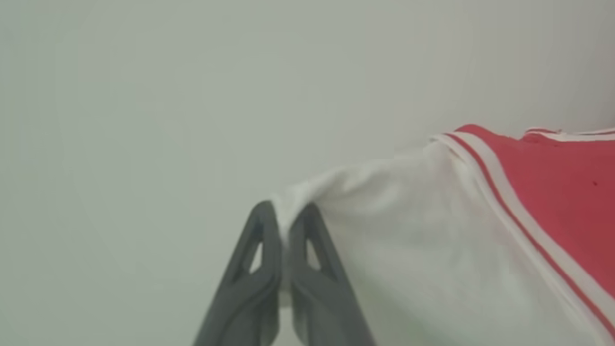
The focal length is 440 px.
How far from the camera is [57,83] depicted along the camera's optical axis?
22.3cm

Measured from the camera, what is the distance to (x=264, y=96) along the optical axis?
23.8 centimetres

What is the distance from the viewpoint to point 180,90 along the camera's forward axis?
23.2 centimetres

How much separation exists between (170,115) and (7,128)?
8.2 centimetres

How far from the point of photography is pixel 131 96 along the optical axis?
229mm

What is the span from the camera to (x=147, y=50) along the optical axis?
23.0cm

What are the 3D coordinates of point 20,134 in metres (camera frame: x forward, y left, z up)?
(0.221, 0.148, 0.020)

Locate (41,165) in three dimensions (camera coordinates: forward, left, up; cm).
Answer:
(22.3, 13.8, 0.4)

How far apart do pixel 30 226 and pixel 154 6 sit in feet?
0.431

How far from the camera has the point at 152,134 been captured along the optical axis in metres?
0.231

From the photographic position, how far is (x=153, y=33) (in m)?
0.230

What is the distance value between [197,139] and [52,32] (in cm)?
9.1

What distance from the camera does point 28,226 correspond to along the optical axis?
22.3cm

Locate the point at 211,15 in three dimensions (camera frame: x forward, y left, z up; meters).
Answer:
(0.233, 0.052, 0.083)

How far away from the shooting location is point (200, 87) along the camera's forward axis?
23.4 cm

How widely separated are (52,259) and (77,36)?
117 millimetres

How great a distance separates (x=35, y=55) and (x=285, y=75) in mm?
128

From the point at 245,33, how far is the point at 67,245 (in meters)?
0.146
